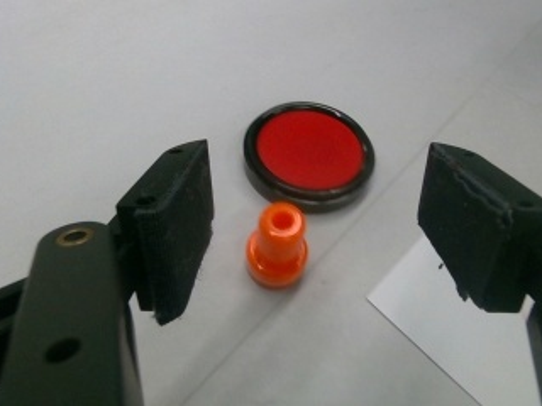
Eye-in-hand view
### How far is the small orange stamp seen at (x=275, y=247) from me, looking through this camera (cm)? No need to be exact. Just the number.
14

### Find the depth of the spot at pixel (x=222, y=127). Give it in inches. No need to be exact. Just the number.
8

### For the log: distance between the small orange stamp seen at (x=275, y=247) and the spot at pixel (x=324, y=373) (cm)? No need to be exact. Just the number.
5

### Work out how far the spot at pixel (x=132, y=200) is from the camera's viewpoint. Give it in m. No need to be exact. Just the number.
0.08

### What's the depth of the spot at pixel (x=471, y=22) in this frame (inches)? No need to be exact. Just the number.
12

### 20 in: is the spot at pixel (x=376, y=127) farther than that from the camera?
No.

